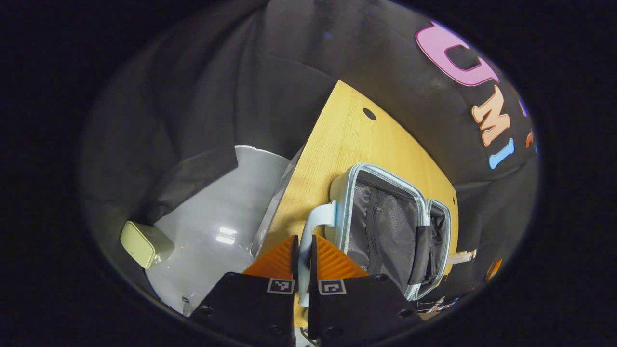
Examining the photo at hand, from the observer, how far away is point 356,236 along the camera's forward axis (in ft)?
0.59

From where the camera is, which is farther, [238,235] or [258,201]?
[258,201]

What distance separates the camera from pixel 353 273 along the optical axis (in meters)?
0.08

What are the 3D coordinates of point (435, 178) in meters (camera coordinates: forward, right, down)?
(0.552, 0.603, 0.006)

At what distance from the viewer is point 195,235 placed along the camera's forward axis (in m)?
0.61

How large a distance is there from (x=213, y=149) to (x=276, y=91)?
404 millimetres

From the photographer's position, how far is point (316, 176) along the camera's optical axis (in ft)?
0.77

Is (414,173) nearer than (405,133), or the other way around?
(414,173)

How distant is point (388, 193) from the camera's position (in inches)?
9.20

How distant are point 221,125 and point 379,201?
650 millimetres

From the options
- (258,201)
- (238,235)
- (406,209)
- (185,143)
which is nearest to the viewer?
(406,209)

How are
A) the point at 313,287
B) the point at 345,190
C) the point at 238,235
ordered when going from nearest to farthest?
the point at 313,287
the point at 345,190
the point at 238,235

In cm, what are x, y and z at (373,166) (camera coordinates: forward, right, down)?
(20.0, 9.0, -1.6)

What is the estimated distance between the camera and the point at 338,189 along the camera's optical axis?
0.658 ft

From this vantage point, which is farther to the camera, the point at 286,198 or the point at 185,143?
the point at 185,143

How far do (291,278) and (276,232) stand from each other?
3.99 inches

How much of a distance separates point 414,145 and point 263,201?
0.87 m

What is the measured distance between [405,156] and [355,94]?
0.30m

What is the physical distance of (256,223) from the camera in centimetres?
81.1

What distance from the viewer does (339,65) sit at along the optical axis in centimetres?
38.5

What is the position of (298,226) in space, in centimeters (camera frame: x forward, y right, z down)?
(18.6, -1.3, 7.1)

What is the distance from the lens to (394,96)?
42.7 cm

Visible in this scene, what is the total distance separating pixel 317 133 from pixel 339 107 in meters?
0.15
